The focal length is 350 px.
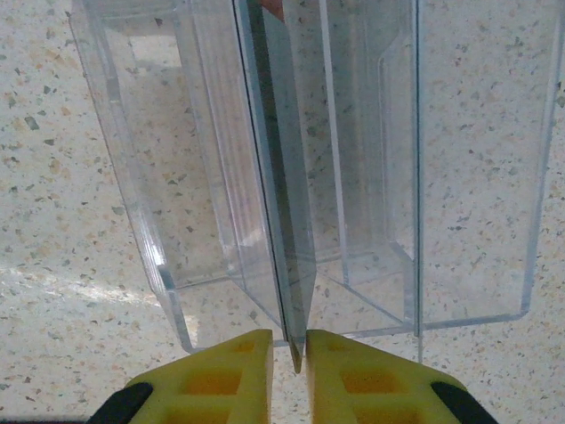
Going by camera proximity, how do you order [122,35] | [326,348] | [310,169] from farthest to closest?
[310,169] → [122,35] → [326,348]

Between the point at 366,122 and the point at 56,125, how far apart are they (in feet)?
0.370

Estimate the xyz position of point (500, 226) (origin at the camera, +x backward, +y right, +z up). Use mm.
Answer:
(-165, 104, -7)

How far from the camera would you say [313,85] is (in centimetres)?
13.0

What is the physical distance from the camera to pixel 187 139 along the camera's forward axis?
5.06 inches

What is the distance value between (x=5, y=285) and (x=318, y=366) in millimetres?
131

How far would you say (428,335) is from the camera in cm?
17.9

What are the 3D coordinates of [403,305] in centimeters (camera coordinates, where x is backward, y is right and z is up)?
(-16.4, 5.7, -4.4)

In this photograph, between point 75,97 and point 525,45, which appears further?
point 525,45

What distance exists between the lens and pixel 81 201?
12.9 centimetres

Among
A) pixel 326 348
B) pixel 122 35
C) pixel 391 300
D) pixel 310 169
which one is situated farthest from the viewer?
pixel 391 300

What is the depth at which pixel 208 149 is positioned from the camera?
0.130m

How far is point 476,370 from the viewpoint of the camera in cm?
19.3

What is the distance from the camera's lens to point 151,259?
0.461 ft

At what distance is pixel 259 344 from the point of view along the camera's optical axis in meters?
0.080

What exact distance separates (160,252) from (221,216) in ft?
0.094

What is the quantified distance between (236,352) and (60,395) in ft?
0.419

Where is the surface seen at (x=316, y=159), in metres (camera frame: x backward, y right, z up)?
(-0.138, 0.013, 0.021)

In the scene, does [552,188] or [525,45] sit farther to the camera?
[552,188]

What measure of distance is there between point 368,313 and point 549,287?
10.5cm

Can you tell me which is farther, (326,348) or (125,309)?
(125,309)

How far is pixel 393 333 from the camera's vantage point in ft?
0.561

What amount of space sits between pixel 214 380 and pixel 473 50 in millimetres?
148
